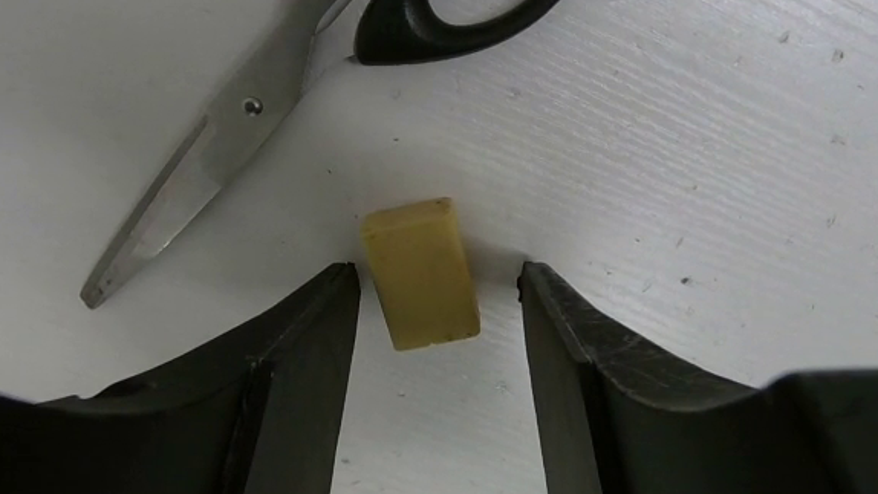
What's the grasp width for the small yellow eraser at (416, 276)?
Somewhere near 2 centimeters.
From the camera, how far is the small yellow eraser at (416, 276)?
Close to 14 centimeters.
